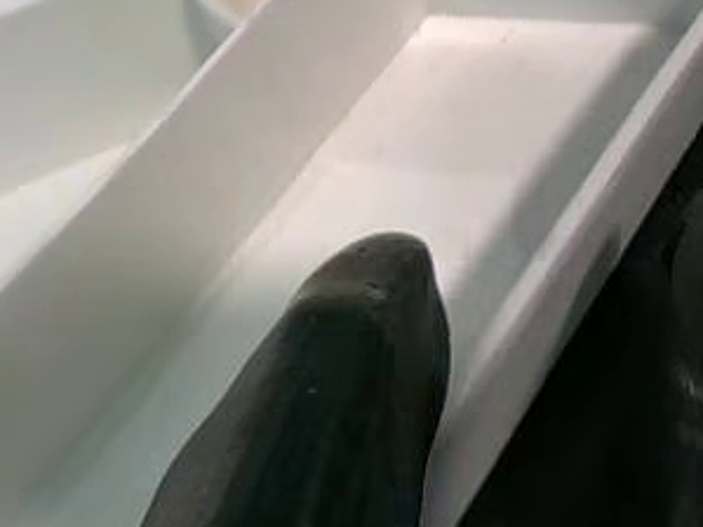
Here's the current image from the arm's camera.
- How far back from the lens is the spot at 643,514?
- About 0.123 m
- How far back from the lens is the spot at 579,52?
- About 0.156 m
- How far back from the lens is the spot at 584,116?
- About 0.149 m
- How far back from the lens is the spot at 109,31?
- About 0.152 m
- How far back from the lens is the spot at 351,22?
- About 0.152 m
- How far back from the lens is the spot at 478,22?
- About 0.164 m
